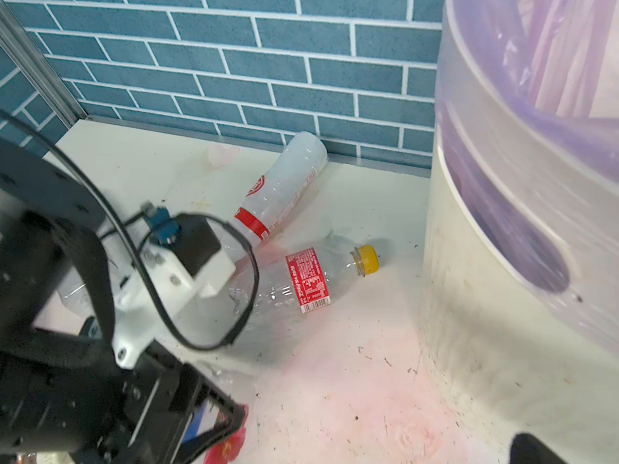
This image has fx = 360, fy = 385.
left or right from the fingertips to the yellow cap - Right.
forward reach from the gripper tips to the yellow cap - 0.29 m.
